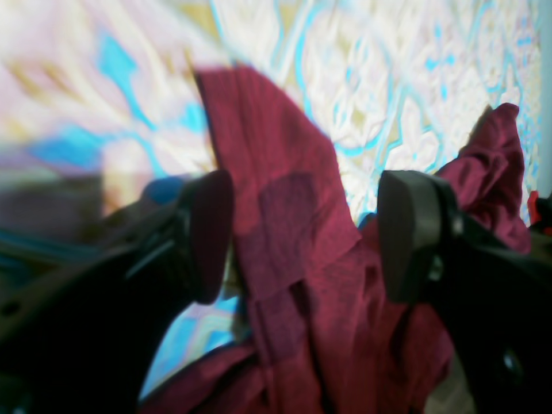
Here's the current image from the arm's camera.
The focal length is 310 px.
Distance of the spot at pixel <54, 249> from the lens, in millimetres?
About 107 millimetres.
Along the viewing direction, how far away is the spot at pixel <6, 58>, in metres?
The depth is 0.097 metres.
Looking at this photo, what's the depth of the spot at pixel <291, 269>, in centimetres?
It's about 16.0 centimetres away.
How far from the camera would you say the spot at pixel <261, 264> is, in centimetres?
Looks like 15.1 centimetres.
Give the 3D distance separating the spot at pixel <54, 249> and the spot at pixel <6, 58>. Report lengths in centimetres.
About 5.6 centimetres apart.
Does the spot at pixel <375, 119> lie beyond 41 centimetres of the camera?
nope
